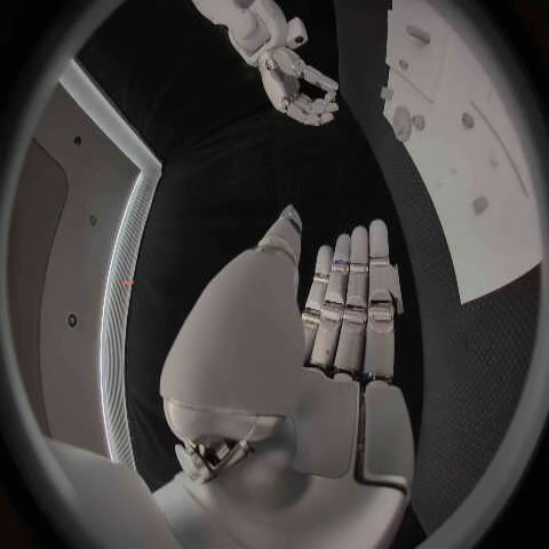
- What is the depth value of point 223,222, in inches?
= 34.2
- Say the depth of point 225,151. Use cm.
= 106.8
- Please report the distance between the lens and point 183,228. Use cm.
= 95.8
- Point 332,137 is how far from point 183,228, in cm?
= 111.8
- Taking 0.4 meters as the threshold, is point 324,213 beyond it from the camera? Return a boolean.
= True
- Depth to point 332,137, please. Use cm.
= 85.2
